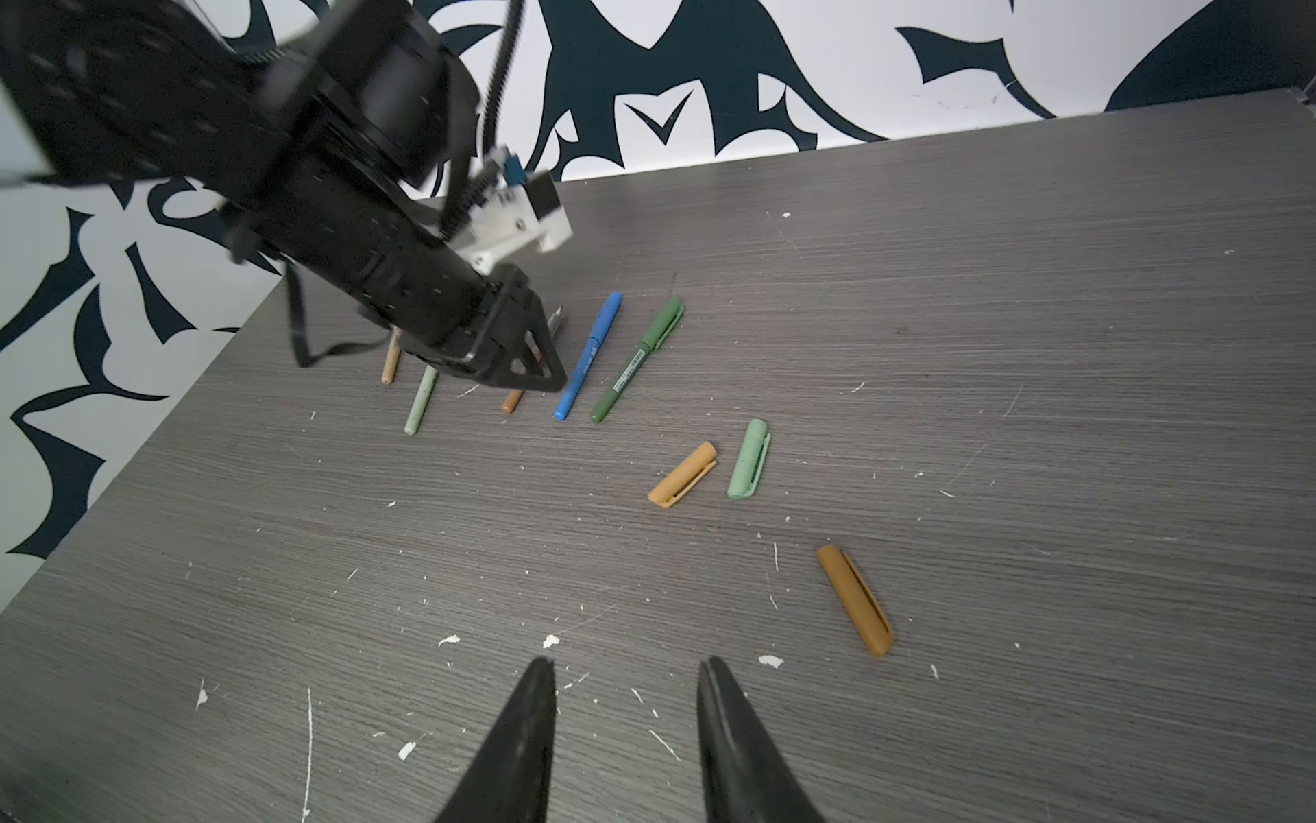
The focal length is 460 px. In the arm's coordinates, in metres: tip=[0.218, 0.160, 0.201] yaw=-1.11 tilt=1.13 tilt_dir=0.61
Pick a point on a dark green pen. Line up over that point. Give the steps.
Dark green pen: at (674, 310)
Spot straight below the gripper: (734, 742)
Gap right in the picture: about -0.010 m
Gap up in the picture: about 0.310 m
Picture right, in the arm's axes = (cos(yaw), sin(yaw)) = (cos(-1.11), sin(-1.11)) = (0.445, -0.896)
Picture up, in the arm's axes = (-sin(yaw), cos(yaw)) = (0.896, 0.445)
Move = gap right * picture right + gap up * picture up = -0.010 * (0.445, -0.896) + 0.310 * (0.896, 0.445) = (0.273, 0.147) m
New position = tip + move = (0.218, 0.160) + (0.273, 0.147) = (0.491, 0.307) m
Length of the move = sqrt(0.273^2 + 0.147^2) = 0.310 m
Lined up before moving (within 0.02 m)? 0.310 >= 0.02, so no
